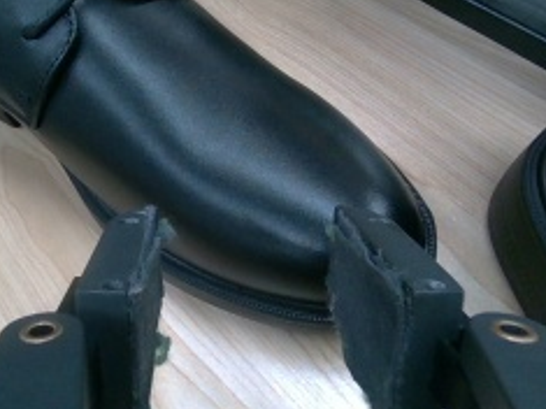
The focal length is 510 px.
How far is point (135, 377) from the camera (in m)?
0.074
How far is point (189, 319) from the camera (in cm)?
19.1
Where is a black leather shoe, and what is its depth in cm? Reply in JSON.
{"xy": [56, 31], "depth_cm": 16.9}
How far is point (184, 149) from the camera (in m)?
0.160
